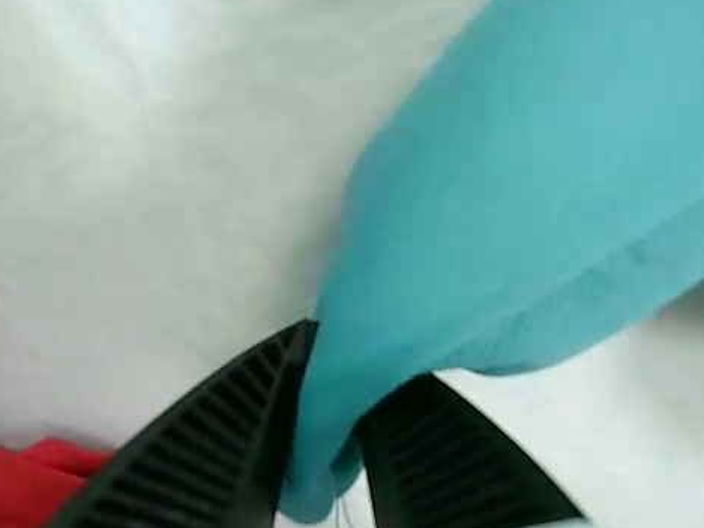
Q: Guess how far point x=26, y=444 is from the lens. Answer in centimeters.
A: 18.6 cm.
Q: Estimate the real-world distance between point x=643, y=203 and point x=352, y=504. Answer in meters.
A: 0.109 m.
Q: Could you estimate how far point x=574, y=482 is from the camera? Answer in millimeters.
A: 174 mm.
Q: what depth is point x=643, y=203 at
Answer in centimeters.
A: 12.2 cm.
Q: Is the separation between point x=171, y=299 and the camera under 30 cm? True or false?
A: True.
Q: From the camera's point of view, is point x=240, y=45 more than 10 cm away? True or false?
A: True.
